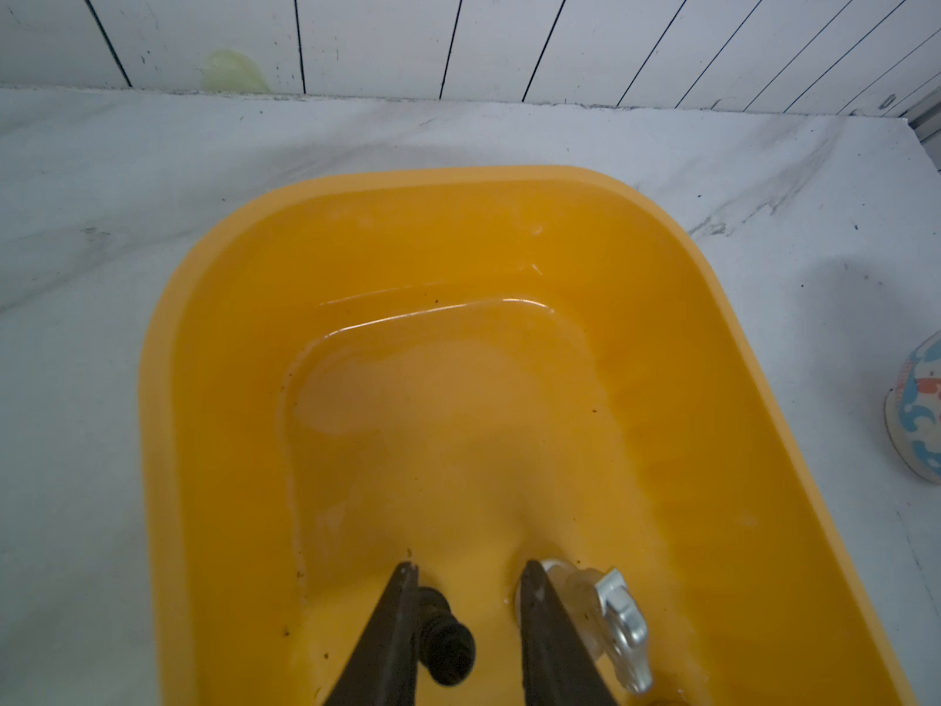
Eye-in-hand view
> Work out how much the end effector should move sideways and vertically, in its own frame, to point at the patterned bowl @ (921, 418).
right 23.9 cm, down 3.2 cm
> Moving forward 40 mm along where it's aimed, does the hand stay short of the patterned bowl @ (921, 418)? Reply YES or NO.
YES
